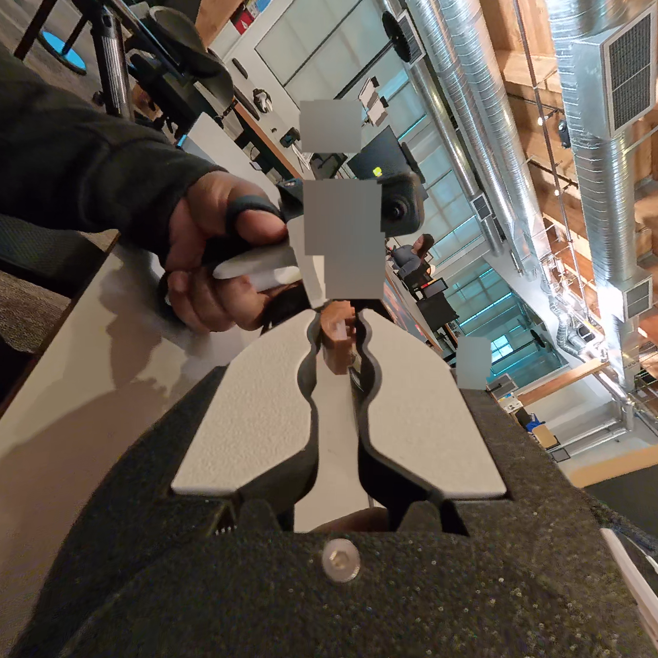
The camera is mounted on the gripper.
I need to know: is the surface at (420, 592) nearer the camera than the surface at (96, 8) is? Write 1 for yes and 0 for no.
1

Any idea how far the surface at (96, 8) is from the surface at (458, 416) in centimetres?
57.0

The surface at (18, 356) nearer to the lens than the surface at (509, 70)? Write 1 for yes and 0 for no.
1

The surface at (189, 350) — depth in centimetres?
24.1

